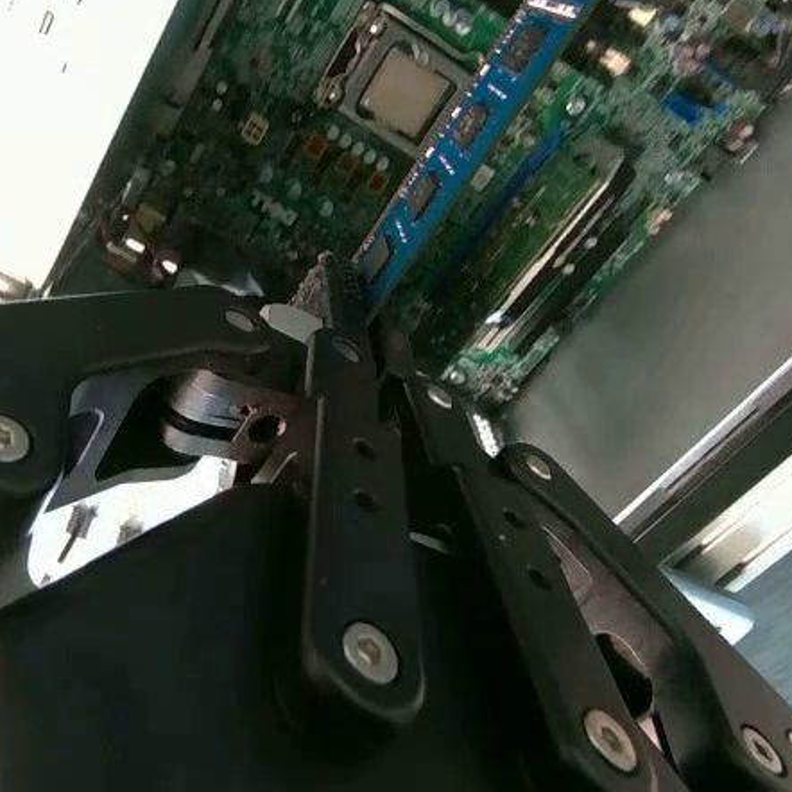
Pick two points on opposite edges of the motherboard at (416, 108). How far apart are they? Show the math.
Actual size ≈ 25.3 cm
Edges: (208, 36), (680, 200)
Size in pixels = √((680 - 208)² + (200 - 36)²) = 500 px
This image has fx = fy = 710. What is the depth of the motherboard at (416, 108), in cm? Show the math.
Distance from the camera = focal length · actual size / size in pixels = 710 · 25.3 / 500 = 35.9 cm
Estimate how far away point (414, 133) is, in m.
0.347
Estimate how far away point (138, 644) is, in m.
0.064
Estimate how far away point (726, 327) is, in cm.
30.6
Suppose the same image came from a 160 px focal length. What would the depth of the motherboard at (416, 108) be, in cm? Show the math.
Distance from the camera = focal length · actual size / size in pixels = 160 · 25.3 / 500 = 8.1 cm
